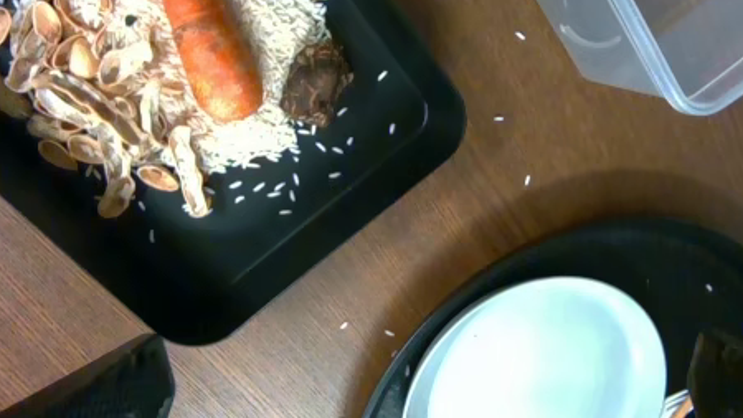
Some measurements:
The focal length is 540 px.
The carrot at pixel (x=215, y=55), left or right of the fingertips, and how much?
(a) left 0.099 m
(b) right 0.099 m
a

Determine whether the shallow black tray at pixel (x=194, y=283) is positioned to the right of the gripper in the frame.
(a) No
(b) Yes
a

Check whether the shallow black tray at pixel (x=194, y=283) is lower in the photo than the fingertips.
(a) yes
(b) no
b

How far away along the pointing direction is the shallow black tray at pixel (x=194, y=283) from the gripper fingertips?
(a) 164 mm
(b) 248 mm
a

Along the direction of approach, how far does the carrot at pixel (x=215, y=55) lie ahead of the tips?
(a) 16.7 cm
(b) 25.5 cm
a

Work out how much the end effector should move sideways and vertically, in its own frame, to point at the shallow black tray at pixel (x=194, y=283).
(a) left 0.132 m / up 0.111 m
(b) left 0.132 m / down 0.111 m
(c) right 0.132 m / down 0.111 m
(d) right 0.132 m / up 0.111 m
b

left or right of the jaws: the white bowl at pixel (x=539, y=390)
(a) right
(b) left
a

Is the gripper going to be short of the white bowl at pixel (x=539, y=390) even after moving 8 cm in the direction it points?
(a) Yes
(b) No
a

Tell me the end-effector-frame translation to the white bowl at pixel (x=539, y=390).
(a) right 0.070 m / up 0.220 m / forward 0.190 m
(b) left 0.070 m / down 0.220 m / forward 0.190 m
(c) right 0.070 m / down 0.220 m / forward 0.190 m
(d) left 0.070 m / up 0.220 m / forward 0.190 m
c

